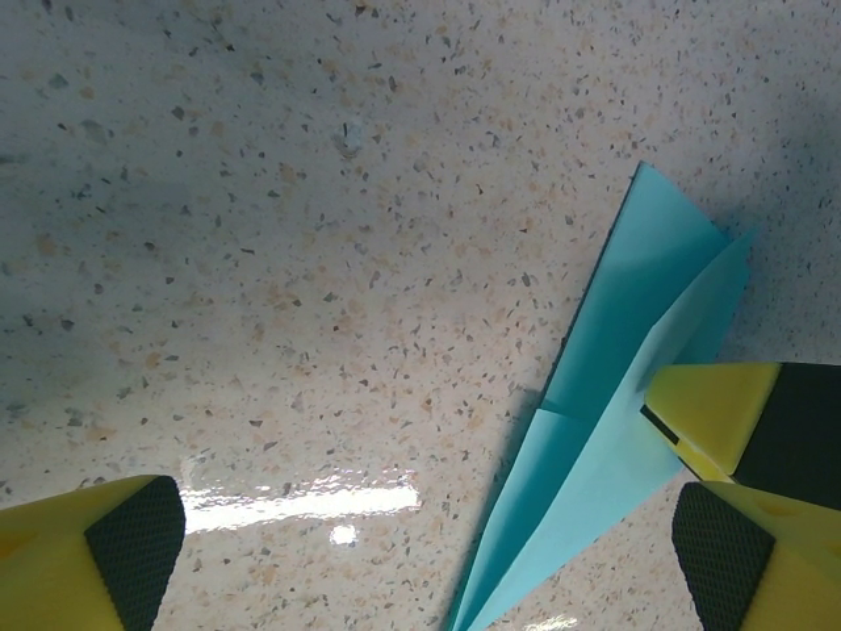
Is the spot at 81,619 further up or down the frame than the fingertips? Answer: down
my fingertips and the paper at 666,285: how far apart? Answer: around 15.6 centimeters
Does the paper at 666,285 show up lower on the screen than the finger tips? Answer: no
